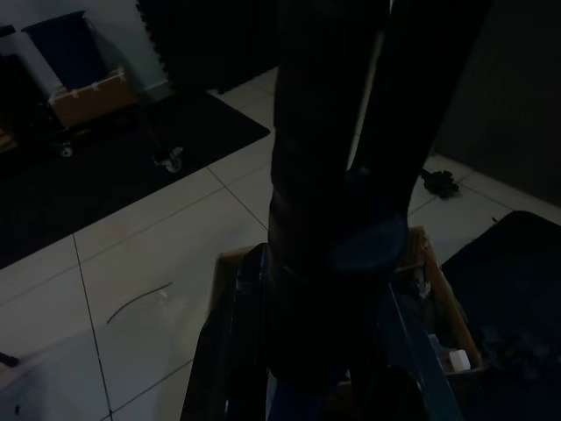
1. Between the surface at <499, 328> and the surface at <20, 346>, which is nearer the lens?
That would be the surface at <499, 328>.
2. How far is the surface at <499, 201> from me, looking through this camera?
Maybe 90.0 centimetres.
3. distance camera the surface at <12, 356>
Around 89.2 centimetres.
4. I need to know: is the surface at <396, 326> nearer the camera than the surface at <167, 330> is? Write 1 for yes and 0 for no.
1
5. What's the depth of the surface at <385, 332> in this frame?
I'd estimate 6.8 centimetres.
